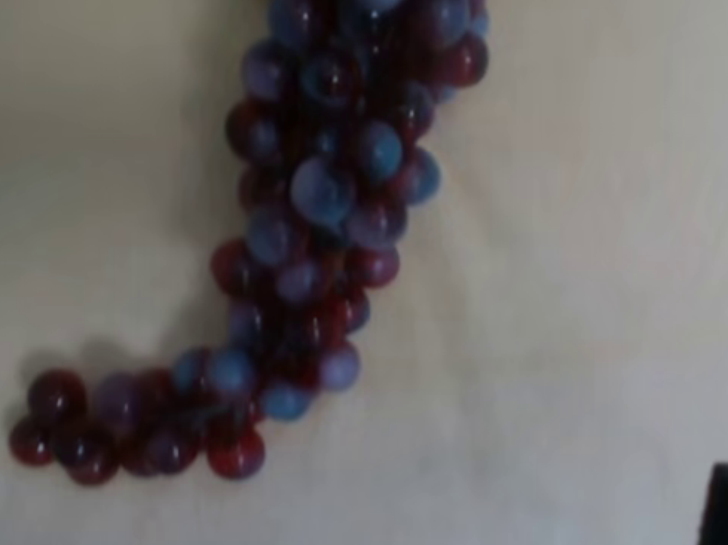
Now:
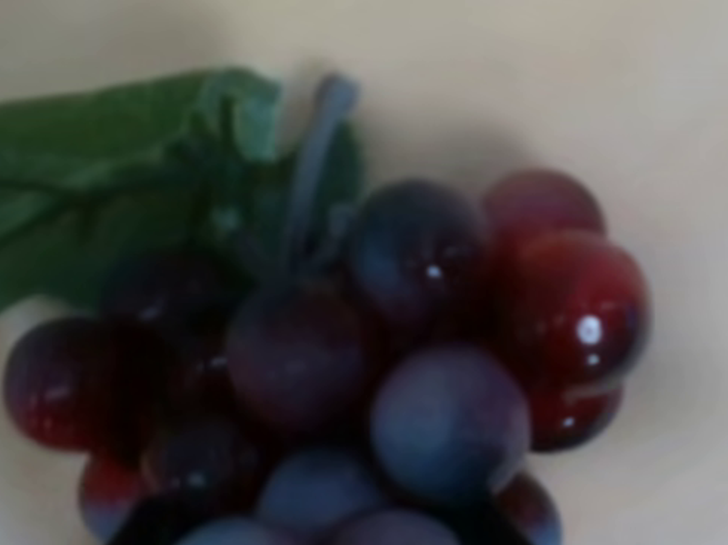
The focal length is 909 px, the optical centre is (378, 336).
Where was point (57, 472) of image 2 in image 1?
[115, 24]
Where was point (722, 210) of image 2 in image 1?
out of view
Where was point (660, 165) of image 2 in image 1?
out of view
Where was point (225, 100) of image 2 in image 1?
out of view
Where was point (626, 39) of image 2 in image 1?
out of view
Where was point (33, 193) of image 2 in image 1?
out of view
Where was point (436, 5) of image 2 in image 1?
out of view
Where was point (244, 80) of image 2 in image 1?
out of view
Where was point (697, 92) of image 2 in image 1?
out of view
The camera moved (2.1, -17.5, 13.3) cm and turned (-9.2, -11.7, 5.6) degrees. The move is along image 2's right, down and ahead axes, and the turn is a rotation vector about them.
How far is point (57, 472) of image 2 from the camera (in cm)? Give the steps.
In image 1: (115, 24)
Lens distortion: small
Corrected for the turn = (115, 24) rotated by (9.2, 11.7, -5.6) degrees = (260, -113)
Parallax in y = -113 − 472 = -585 px
Pixels from centre = -113 − 336 = -449 px
Depth = (focal length × move down − pixels from centre × move ahead) / parallax = (909 × (-17.5) − (-449) × 13.3) / (-585) = (-15907.5 − (-5971.7)) / (-585) = -9935.8 / (-585) = 17.0 cm
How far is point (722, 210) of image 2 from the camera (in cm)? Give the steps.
In image 1: out of view, so can't triangulate
Estimated depth ≈ 13.8 cm
